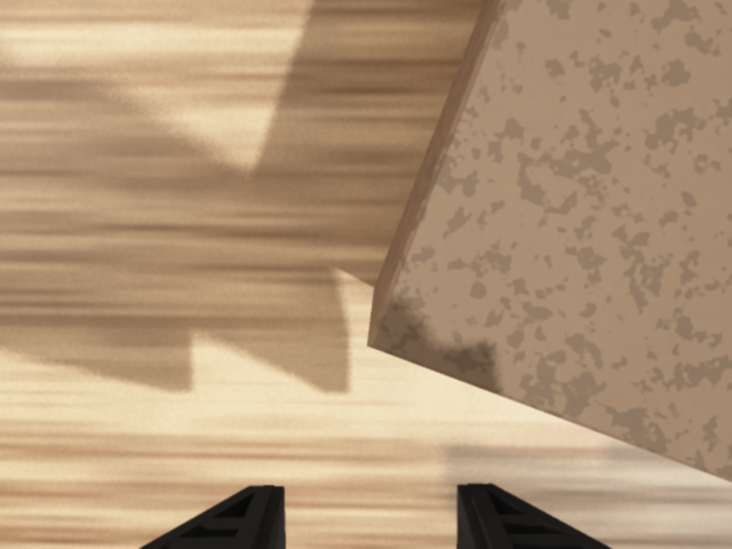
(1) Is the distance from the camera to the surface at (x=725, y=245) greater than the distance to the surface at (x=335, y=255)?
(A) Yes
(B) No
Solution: (B) No
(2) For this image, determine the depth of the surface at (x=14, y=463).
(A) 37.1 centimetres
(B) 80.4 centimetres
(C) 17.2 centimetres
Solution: (C) 17.2 centimetres
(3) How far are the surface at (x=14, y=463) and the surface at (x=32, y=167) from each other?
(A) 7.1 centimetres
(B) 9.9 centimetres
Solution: (A) 7.1 centimetres
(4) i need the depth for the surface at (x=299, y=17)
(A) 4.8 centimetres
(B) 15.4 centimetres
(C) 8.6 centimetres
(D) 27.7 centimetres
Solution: (B) 15.4 centimetres
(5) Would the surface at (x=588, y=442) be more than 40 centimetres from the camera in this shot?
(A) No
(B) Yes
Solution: (A) No
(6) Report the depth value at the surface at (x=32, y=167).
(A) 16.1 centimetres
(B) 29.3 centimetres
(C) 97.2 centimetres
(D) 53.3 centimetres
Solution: (A) 16.1 centimetres
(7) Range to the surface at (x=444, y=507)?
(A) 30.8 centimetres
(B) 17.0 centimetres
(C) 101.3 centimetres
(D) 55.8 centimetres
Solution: (B) 17.0 centimetres
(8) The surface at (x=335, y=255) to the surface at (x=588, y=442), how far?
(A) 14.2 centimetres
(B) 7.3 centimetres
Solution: (B) 7.3 centimetres
